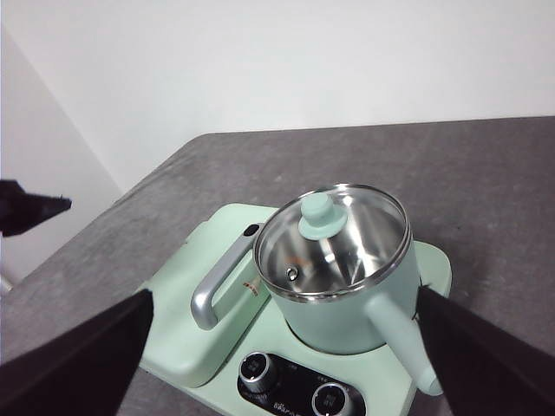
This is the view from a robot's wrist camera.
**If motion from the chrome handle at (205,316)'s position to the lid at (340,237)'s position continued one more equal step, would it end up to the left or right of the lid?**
right

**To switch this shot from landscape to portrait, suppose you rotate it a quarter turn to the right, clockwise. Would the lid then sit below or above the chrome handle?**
below

